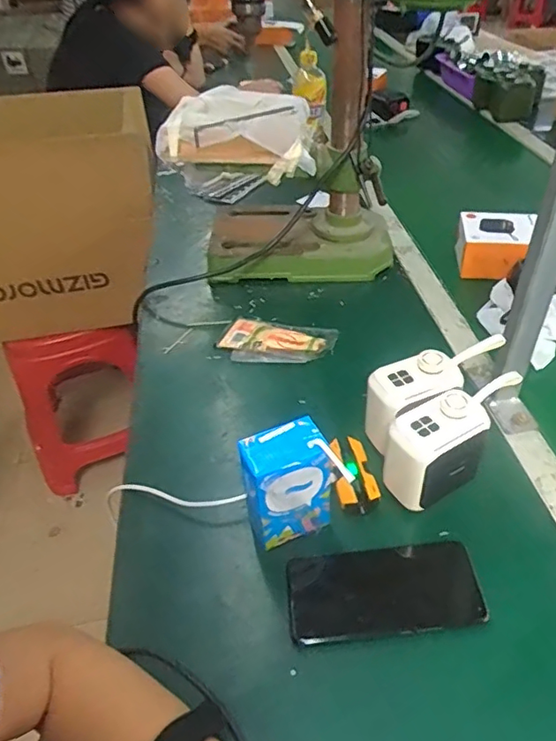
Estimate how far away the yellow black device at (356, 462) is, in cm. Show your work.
Endpoints: (345, 437), (364, 513)
Physical size ≈ 7.6 cm
Size in the image = √((364 - 345)² + (513 - 437)²) = 78 px
Focal length ≈ 550 px
Distance from the camera = focal length × physical size / size in the image = 550 × 7.6 / 78 = 53.6 cm
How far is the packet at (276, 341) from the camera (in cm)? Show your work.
Endpoints: (220, 337), (330, 351)
Physical size ≈ 14.3 cm
Size in the image = √((330 - 220)² + (351 - 337)²) = 111 px
Distance from the camera = focal length × physical size / size in the image = 550 × 14.3 / 111 = 70.9 cm
